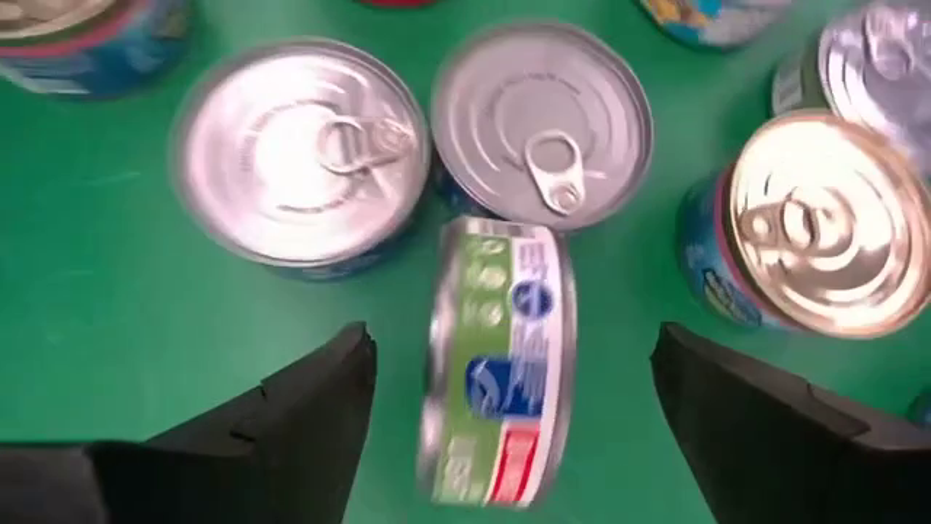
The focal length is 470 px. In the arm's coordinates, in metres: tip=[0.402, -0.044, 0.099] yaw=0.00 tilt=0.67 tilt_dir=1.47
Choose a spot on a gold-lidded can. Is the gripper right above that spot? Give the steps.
Gold-lidded can: at (825, 220)
Where the gripper would land: (510, 351)
Offset right in the picture ~ 0.132 m
Offset up in the picture ~ 0.056 m
Picture right, in the arm's axes = (cos(yaw), sin(yaw)) = (cos(0.00), sin(0.00)) = (1.000, 0.000)
Picture up, in the arm's axes = (-sin(yaw), cos(yaw)) = (0.000, 1.000)
Move = offset right * picture right + offset up * picture up = 0.132 * (1.000, 0.000) + 0.056 * (0.000, 1.000) = (0.132, 0.056) m
Goal = tip + move = (0.402, -0.044) + (0.132, 0.056) = (0.534, 0.012) m
Distance to move = sqrt(0.132**2 + 0.056**2) = 0.143 m
Lined up (within 0.02 m)? 0.143 >= 0.02, so no
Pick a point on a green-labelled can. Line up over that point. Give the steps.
Green-labelled can: at (498, 382)
Where the gripper would land: (510, 351)
Offset right in the picture ~ -0.003 m
Offset up in the picture ~ -0.007 m
Picture right, in the arm's axes = (cos(yaw), sin(yaw)) = (cos(0.00), sin(0.00)) = (1.000, 0.000)
Picture up, in the arm's axes = (-sin(yaw), cos(yaw)) = (0.000, 1.000)
Move = offset right * picture right + offset up * picture up = -0.003 * (1.000, 0.000) + (-0.007) * (0.000, 1.000) = (-0.003, -0.007) m
Goal = tip + move = (0.402, -0.044) + (-0.003, -0.007) = (0.399, -0.051) m
Distance to move = sqrt((-0.003)**2 + (-0.007)**2) = 0.008 m
Lined up before moving (within 0.02 m)? 0.008 < 0.02, so yes
